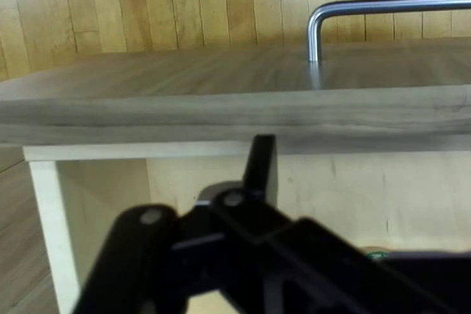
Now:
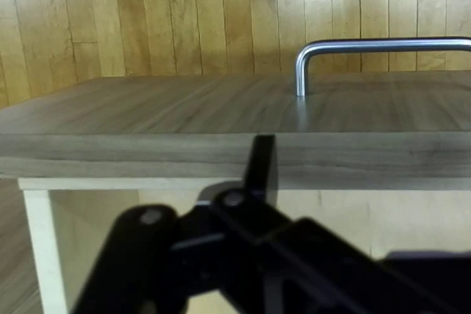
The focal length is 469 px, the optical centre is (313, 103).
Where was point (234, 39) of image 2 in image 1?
[236, 24]
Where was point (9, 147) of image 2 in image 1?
[13, 114]
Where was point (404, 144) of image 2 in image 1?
[428, 99]
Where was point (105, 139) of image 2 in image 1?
[113, 102]
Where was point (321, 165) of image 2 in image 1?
[341, 124]
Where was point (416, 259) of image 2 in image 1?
on the gripper
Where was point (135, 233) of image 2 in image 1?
on the gripper
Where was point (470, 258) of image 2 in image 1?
on the gripper
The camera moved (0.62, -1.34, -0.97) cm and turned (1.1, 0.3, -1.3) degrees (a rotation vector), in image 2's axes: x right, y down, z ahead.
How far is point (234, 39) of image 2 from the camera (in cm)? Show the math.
In image 1: (236, 24)
Lens distortion: small
Without the rotation = (236, 24) rotated by (-1.1, -0.3, 1.3) degrees = (235, 31)
Shift in y = 31 - 39 = -8 px, too small to triangulate
Estimated depth: about 100.4 cm
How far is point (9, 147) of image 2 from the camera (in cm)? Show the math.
In image 1: (13, 114)
Lens distortion: small
Without the rotation = (13, 114) rotated by (-1.1, -0.3, 1.3) degrees = (9, 116)
Shift in y = 116 - 147 = -31 px
Pixels from centre = 116 - 103 = 13 px
Depth = (focal length * move down - pixels from centre * move ahead) / shift = (469 * (-1.34) - 13 * (-0.97)) / (-31) = (-628.46 - (-12.61)) / (-31) = -615.85 / (-31) = 19.9 cm
